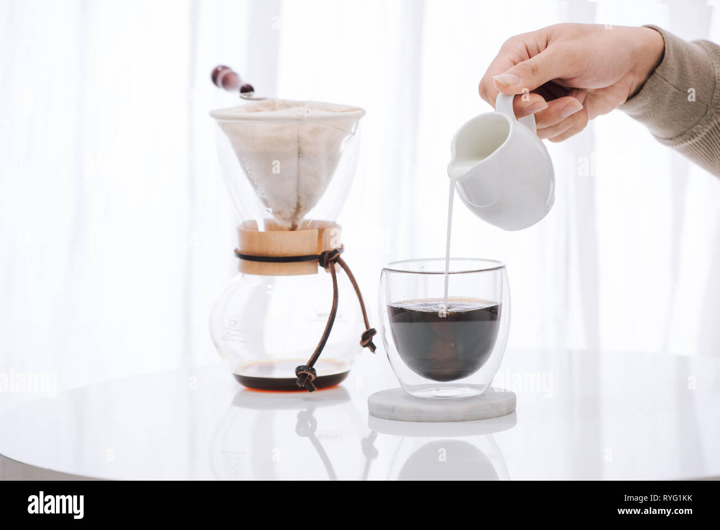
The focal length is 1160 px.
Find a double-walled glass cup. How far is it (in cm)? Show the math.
Position in the image: (443, 328)
Endpoints: (442, 258), (448, 397)
Apparent span = √((448 − 442)² + (397 − 258)²) = 139 px
Actual span ≈ 9.1 cm
Distance from the camera = focal length × actual span / apparent span = 1160 × 9.1 / 139 = 75.9 cm
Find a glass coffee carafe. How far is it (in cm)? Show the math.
Position in the image: (288, 244)
Endpoints: (288, 101), (290, 389)
Apparent span = √((290 − 288)² + (389 − 101)²) = 288 px
Actual span ≈ 20.6 cm
Distance from the camera = focal length × actual span / apparent span = 1160 × 20.6 / 288 = 83.0 cm
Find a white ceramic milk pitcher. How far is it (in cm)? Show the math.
Position in the image: (503, 168)
Endpoints: (482, 114), (525, 227)
Apparent span = √((525 − 482)² + (227 − 114)²) = 121 px
Actual span ≈ 7.9 cm
Distance from the camera = focal length × actual span / apparent span = 1160 × 7.9 / 121 = 75.7 cm
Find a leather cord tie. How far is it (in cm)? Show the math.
Position in the image: (328, 266)
Endpoints: (312, 256), (317, 388)
Apparent span = √((317 − 312)² + (388 − 256)²) = 132 px
Actual span ≈ 9.4 cm
Distance from the camera = focal length × actual span / apparent span = 1160 × 9.4 / 132 = 82.6 cm
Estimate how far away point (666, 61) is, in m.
0.957
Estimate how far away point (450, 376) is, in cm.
75.3
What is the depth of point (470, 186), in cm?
74.6
